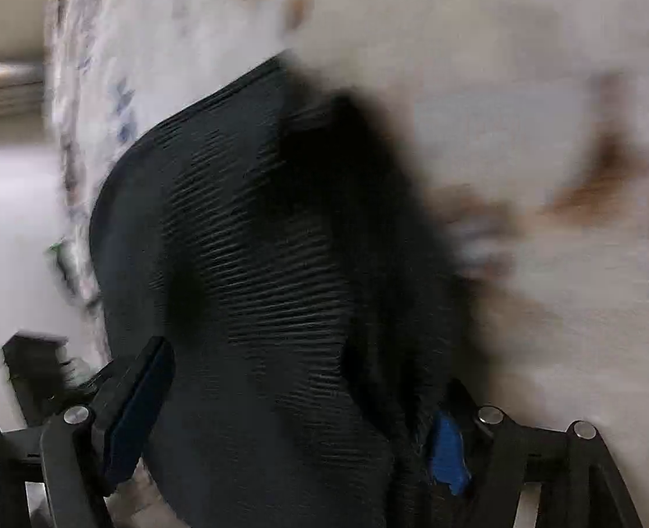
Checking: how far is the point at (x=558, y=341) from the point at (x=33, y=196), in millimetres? Approx. 2296mm
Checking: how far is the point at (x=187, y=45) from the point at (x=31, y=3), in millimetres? Approx. 1808mm
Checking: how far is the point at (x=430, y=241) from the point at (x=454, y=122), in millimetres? Approx. 32mm
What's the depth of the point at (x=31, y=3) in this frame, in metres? Approx. 0.880m
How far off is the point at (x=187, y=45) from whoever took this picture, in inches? Approx. 6.2in
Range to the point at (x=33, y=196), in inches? Approx. 60.5in
